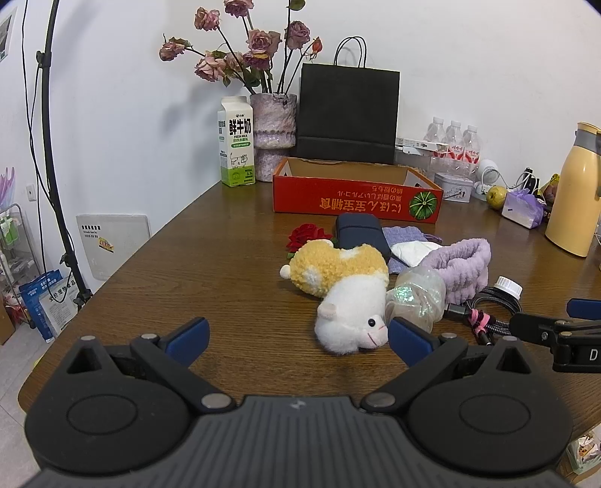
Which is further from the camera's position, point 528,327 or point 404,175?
point 404,175

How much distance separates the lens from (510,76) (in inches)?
23.64

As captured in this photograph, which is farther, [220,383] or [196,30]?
[196,30]

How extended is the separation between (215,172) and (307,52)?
1.608 ft

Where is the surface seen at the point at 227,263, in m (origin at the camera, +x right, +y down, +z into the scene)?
(-0.095, 0.018, 0.364)

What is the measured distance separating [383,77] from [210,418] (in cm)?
75.6

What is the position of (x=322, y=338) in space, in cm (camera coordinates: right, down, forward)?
(1.9, 7.2, 22.1)

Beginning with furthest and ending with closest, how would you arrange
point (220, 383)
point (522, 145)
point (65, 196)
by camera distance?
point (65, 196)
point (522, 145)
point (220, 383)

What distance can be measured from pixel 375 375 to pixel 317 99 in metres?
0.655

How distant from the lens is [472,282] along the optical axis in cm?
25.7

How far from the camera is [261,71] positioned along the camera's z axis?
1.917 ft

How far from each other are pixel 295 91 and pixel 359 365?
2.525ft

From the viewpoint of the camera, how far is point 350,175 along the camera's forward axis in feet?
2.334

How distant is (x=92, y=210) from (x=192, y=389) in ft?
4.102

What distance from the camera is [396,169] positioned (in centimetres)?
69.3

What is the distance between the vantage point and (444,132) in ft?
2.389

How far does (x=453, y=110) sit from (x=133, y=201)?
1.165 metres

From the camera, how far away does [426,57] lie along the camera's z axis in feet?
2.083

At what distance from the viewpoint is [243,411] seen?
0.180 feet

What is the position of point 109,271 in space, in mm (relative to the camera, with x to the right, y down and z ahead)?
(-872, 101, 1077)

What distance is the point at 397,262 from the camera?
1.203 feet

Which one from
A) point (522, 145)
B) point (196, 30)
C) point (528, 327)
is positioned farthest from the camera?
point (522, 145)

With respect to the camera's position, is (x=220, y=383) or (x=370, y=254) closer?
(x=220, y=383)
